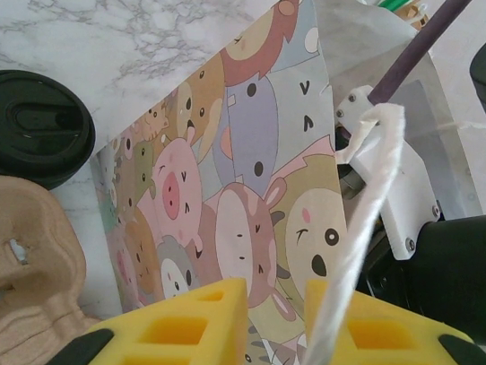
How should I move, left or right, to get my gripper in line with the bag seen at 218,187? left
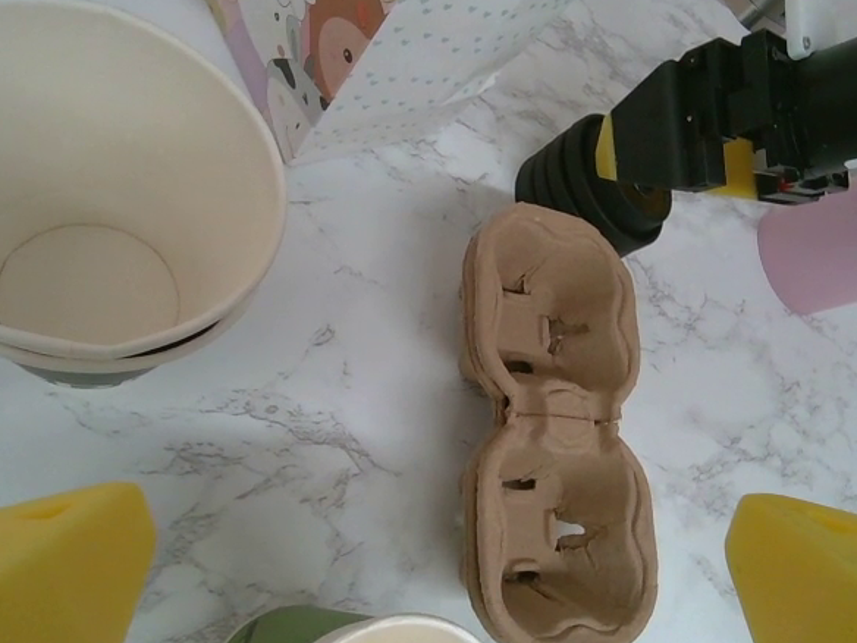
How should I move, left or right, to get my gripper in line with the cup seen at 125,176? left
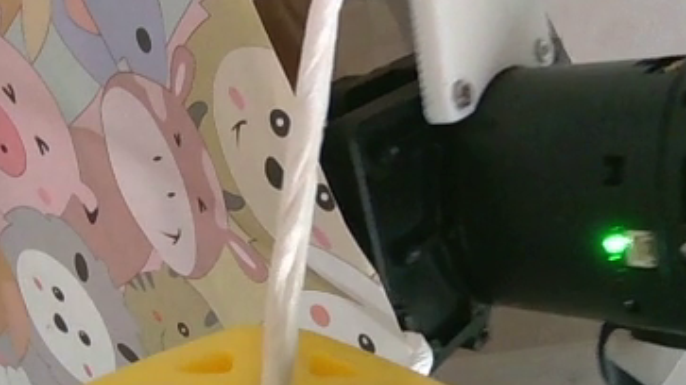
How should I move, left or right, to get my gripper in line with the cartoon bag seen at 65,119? left
